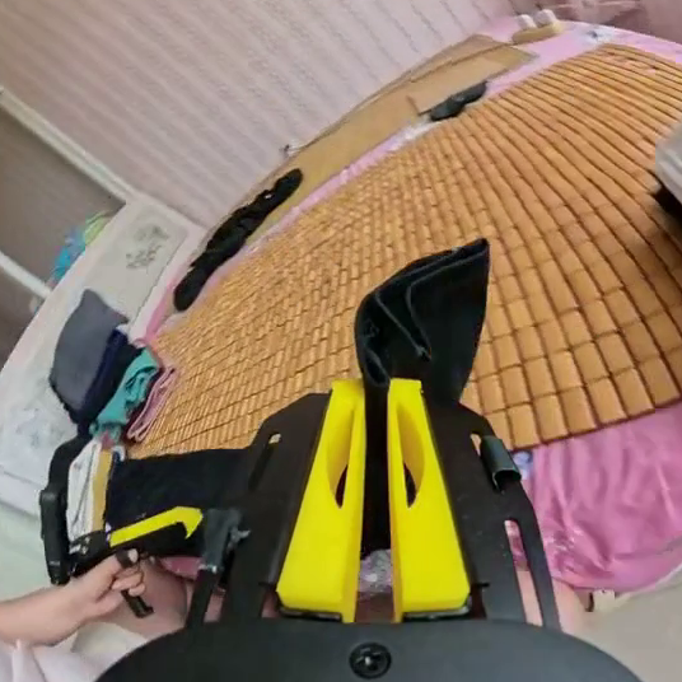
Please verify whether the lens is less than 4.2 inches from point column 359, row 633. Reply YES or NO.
YES
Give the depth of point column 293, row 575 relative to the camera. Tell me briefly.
2.3 inches from the camera.
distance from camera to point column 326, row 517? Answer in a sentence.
That's 2.7 inches.
